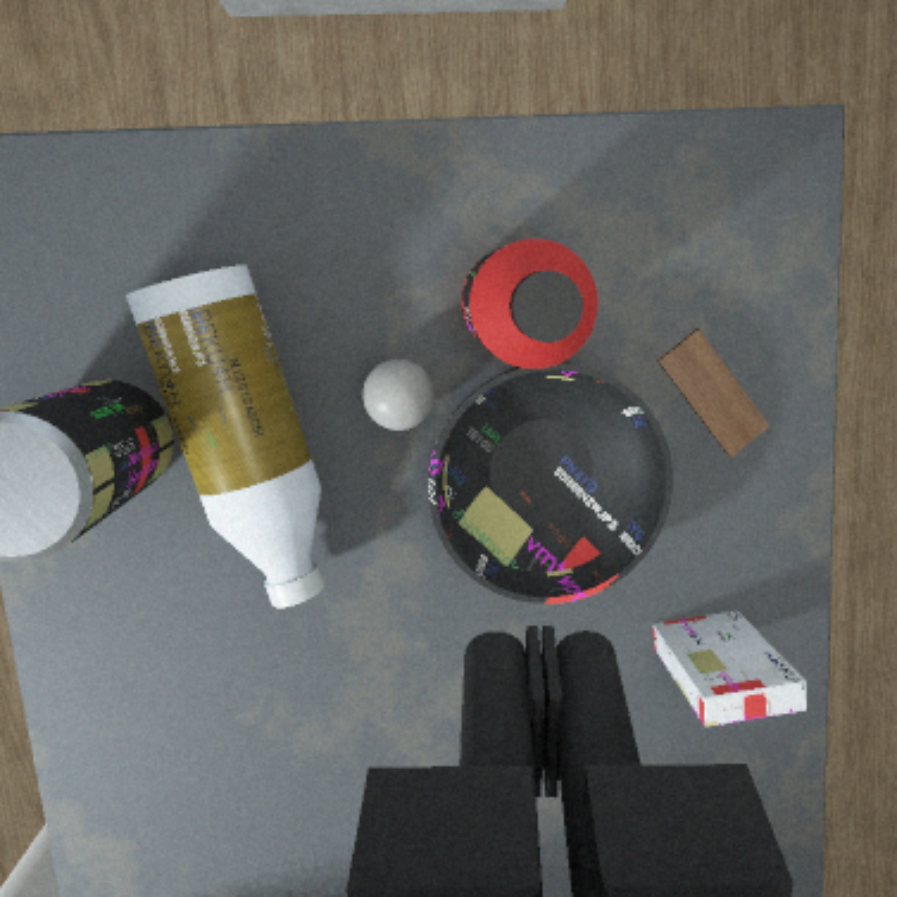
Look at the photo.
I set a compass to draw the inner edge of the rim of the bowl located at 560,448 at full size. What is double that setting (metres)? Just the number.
0.130
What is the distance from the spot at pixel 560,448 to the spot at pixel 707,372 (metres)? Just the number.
0.100
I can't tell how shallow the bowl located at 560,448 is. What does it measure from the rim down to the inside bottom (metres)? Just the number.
0.039
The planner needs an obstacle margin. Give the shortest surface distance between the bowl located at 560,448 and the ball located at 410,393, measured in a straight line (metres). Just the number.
0.012
